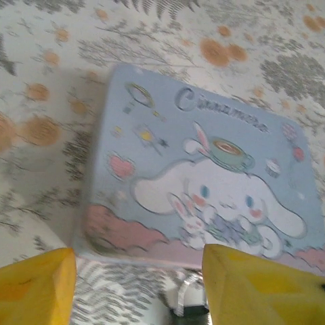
Work out how much the end effector should move sideways and vertically to point at the shackle at (186, 298). Use metres.
Answer: 0.040 to the right; 0.119 down
In gripper-forward terms, how far away is the shackle at (186, 298) from the tips in metres? Leave out the unit.
Answer: 0.074
